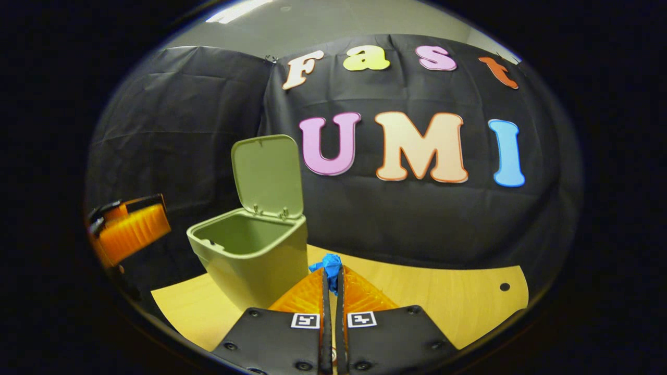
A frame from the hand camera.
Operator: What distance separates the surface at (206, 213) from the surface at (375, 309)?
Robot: 95.4 cm
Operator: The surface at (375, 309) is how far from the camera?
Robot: 7.4 cm
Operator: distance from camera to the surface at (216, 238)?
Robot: 30.3 cm
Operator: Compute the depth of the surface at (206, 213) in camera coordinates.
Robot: 74.9 cm
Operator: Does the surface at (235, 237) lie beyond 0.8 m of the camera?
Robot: No
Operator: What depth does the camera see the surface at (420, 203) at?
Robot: 59.4 cm
